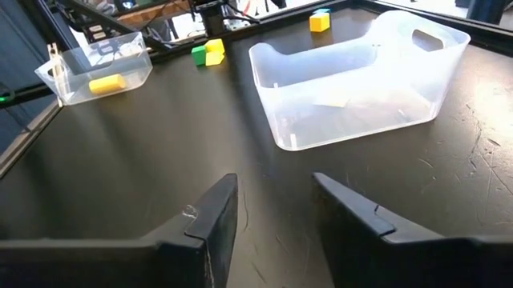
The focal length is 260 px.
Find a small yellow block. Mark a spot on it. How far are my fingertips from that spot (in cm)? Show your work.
Where the fingertips would meet: pixel (280, 186), depth ≈ 10.9 cm
Small yellow block: pixel (319, 19), depth ≈ 53.3 cm
Ahead = object depth - fingertip depth = 53.3 - 10.9 = 42.4 cm
Right of the fingertips ≈ 12.2 cm
Down from the fingertips ≈ -27.3 cm
Distance = √(ahead² + right² + down²) = √(42.4² + 12.2² + (-27.3)²) = 51.9 cm
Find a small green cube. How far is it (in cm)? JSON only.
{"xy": [198, 52], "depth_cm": 52.0}
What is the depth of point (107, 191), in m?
0.282
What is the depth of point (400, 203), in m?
0.210
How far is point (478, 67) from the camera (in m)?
0.332
